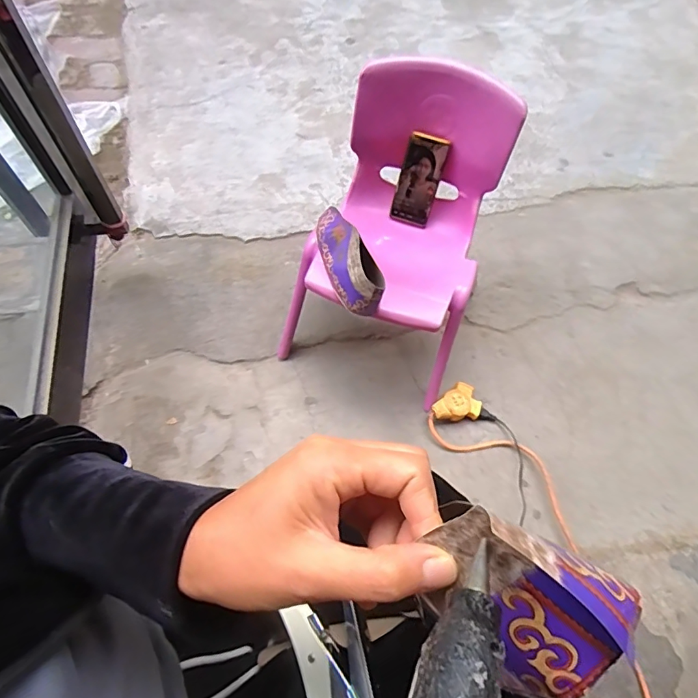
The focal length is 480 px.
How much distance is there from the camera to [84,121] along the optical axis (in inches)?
52.79

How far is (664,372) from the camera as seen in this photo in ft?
3.359

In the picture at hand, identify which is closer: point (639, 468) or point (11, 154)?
point (639, 468)

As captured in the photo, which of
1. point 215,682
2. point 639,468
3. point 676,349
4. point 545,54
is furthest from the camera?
point 545,54

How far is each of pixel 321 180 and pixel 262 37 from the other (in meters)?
0.541

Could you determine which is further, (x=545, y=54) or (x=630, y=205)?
(x=545, y=54)

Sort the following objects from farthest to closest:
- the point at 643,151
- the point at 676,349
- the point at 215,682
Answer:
the point at 643,151, the point at 676,349, the point at 215,682

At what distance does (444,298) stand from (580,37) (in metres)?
1.234

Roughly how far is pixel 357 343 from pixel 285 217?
386mm

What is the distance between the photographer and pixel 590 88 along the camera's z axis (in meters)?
1.383

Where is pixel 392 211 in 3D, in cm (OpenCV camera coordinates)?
(8.3, -26.4, 92.2)

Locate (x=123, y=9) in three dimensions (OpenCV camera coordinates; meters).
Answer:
(-0.701, -1.052, 1.486)

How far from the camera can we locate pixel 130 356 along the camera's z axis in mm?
1025

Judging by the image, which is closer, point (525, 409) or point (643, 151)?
point (525, 409)

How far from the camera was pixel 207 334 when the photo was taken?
105.0 cm

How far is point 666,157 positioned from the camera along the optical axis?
1.296 meters

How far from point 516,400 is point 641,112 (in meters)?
0.957

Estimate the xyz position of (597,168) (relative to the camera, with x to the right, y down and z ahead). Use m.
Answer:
(0.657, -0.478, 1.274)

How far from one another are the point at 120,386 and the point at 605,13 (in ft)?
5.887

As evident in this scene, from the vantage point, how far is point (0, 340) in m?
1.002

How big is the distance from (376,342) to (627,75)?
1.138 m

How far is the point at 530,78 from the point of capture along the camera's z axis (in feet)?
4.589

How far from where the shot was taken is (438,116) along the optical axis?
0.791m
